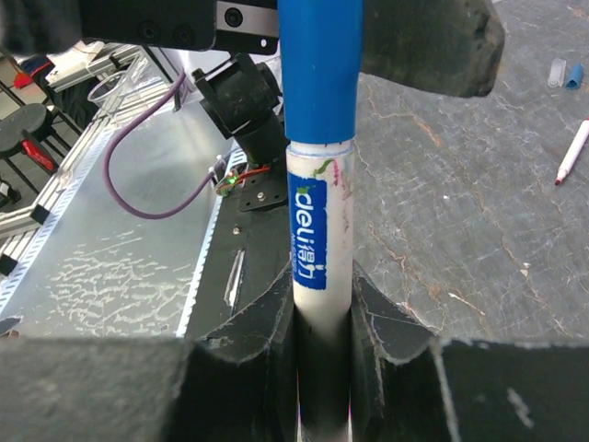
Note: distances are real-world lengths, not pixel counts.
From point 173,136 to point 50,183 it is 30.8 cm.
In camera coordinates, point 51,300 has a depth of 56.8 cm.
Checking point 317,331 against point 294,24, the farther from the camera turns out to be point 317,331.
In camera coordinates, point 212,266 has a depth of 46.8 cm.
